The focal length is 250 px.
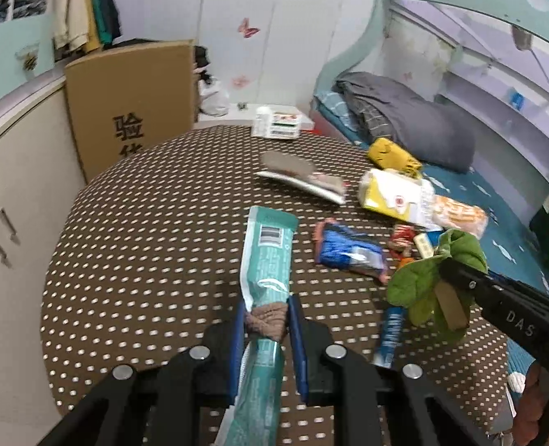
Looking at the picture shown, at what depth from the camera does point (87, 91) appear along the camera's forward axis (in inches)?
22.38

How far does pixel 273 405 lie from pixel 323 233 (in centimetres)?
18.0

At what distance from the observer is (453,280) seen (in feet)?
0.495

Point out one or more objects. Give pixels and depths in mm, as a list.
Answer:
- long teal plastic wrapper (263, 294): 122 mm
- tan strip (450, 305): 156 mm

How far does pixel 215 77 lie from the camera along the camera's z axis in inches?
51.32

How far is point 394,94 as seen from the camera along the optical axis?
4.195 ft

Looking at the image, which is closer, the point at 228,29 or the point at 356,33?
the point at 228,29

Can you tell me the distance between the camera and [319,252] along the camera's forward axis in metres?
0.237

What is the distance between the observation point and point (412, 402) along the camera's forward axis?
0.050m

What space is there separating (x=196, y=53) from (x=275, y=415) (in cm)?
139.8

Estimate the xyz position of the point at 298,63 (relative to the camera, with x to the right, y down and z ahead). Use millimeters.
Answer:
(156, -1006, 1358)

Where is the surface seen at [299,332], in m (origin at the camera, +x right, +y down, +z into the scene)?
(0.010, 0.042, 0.092)

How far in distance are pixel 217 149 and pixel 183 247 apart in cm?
19.3

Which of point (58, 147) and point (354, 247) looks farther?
point (58, 147)

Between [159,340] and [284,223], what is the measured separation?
12.5cm

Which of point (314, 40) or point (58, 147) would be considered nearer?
point (58, 147)

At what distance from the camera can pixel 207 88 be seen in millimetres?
1147

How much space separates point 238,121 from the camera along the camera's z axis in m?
1.247
